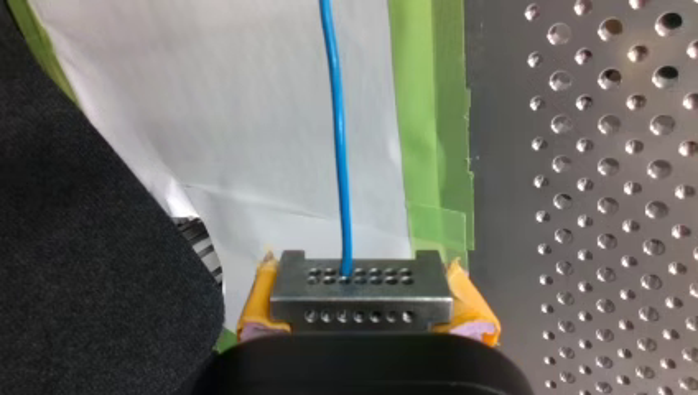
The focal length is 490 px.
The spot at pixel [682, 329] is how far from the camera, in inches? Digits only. 9.6
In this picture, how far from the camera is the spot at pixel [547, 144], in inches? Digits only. 9.3
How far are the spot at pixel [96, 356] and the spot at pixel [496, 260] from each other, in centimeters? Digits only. 37.1
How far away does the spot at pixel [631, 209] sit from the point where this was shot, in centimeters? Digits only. 22.9
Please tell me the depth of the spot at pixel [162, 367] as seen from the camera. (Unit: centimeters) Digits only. 49.4
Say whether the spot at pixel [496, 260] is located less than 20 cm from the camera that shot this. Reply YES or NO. NO.
